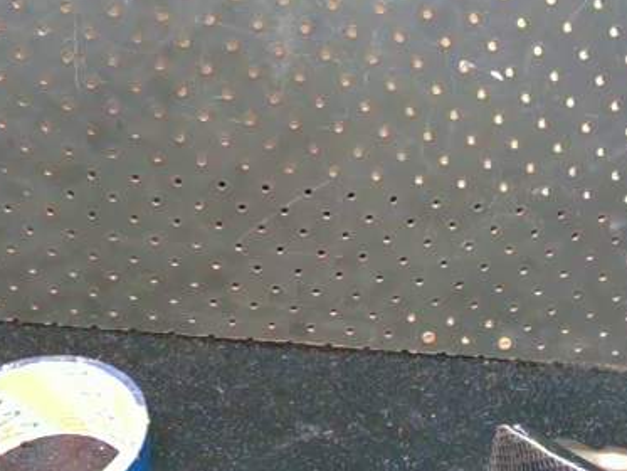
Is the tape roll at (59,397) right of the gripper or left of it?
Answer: left
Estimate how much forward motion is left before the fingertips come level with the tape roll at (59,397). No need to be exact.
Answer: 138mm
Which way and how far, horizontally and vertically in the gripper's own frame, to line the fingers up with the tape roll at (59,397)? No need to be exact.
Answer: left: 97mm and down: 115mm
